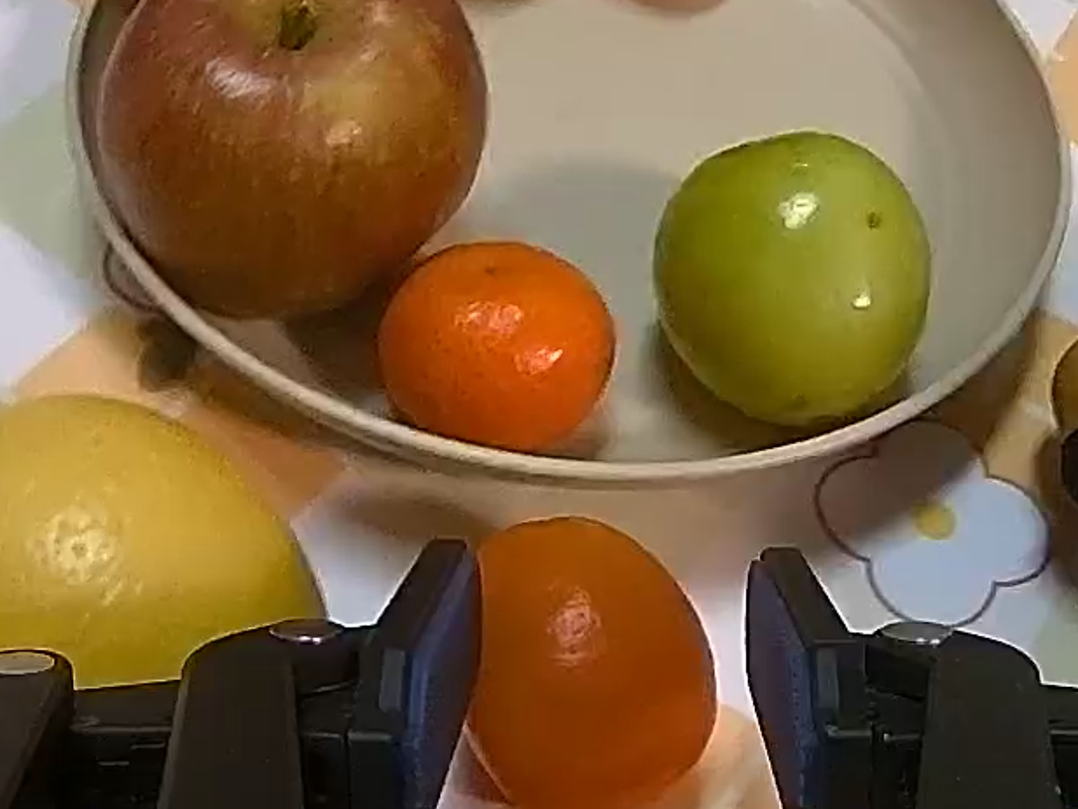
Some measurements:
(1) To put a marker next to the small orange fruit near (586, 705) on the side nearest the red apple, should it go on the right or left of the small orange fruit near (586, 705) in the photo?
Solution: left
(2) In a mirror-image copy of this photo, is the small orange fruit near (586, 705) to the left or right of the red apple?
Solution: left
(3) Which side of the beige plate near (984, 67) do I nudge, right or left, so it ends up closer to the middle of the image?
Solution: right
